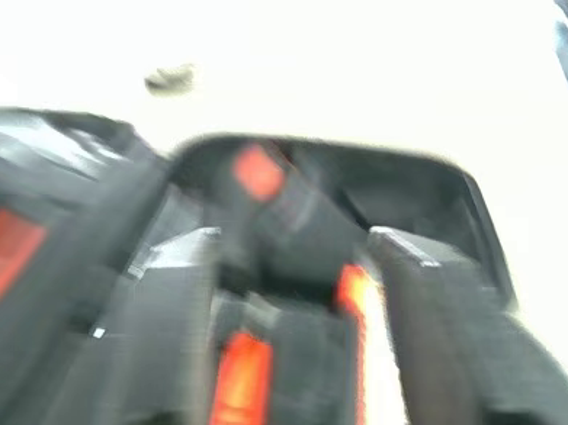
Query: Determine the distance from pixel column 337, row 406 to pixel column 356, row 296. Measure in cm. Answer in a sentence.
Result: Measured point to point, pixel column 337, row 406 and pixel column 356, row 296 are 4.7 cm apart.
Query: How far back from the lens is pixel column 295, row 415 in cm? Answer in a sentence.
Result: By my estimate, pixel column 295, row 415 is 14.7 cm from the camera.
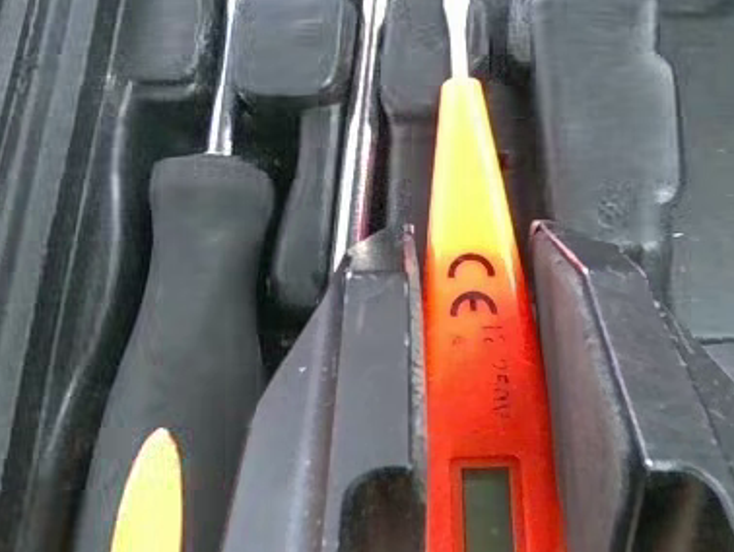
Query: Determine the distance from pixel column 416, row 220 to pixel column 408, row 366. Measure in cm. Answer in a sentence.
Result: Measured point to point, pixel column 416, row 220 and pixel column 408, row 366 are 4.1 cm apart.
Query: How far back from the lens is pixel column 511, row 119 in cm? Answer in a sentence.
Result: By my estimate, pixel column 511, row 119 is 11.3 cm from the camera.
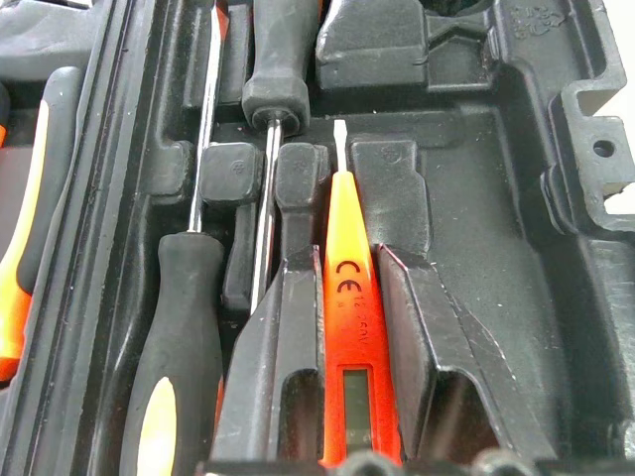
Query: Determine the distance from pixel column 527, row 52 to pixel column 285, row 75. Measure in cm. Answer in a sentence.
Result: Measured point to point, pixel column 527, row 52 and pixel column 285, row 75 are 7.4 cm apart.
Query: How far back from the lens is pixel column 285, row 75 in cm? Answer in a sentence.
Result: By my estimate, pixel column 285, row 75 is 12.2 cm from the camera.
